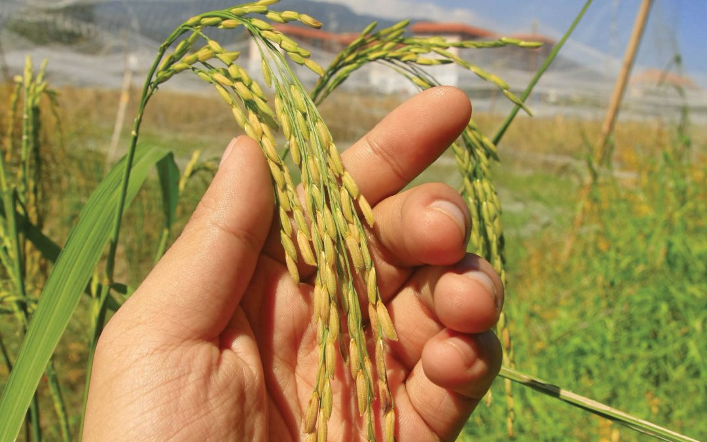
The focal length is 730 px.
Tell me the distance from the camera to the spot at (153, 332). A rough figure will do. 18 cm
The drooping rice panicle at (465, 148) is it farther from camera than the seed husk at (361, 392)? True or false? true
Identify the one closer to the camera: the spot at (476, 185) or the spot at (424, 318). the spot at (476, 185)
